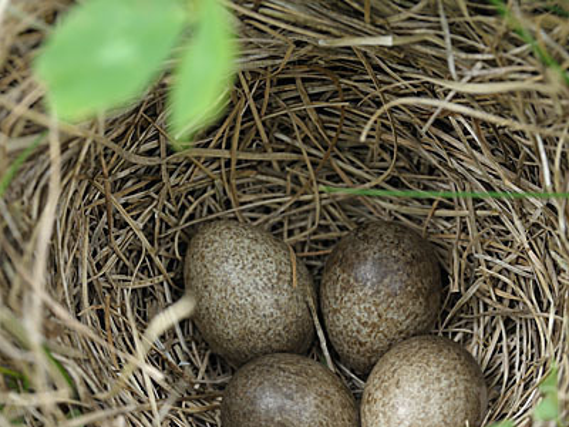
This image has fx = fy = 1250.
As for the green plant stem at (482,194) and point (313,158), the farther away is point (313,158).
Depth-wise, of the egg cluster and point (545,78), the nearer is point (545,78).
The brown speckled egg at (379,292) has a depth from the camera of 18.3cm.
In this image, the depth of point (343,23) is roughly 16.6cm.
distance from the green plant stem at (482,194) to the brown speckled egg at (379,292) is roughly 3.4cm
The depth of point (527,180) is 16.9cm.
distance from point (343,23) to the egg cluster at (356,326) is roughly 4.5cm
